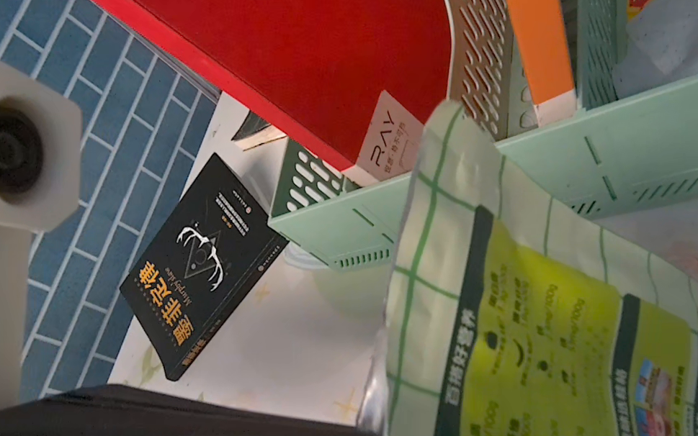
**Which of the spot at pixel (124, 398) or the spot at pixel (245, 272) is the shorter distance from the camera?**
spot at pixel (124, 398)

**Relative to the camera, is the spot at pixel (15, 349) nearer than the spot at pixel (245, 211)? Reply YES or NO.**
YES

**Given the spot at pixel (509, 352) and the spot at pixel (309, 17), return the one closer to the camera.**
spot at pixel (509, 352)

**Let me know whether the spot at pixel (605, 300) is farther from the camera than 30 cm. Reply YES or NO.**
NO

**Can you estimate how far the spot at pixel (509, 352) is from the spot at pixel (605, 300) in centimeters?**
4.6

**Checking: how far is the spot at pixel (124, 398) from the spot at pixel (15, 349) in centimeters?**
3.7

